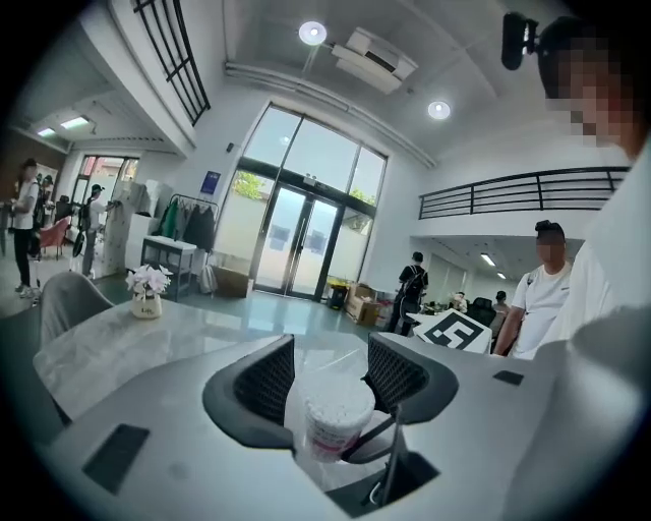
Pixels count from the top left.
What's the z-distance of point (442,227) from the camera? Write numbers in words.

three hundred twenty-four centimetres

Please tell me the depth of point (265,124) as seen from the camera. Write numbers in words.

two hundred seventy-one centimetres

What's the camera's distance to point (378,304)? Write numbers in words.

two hundred ninety-five centimetres

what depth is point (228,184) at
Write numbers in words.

two hundred fifty-five centimetres

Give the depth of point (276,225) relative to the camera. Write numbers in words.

three hundred thirteen centimetres

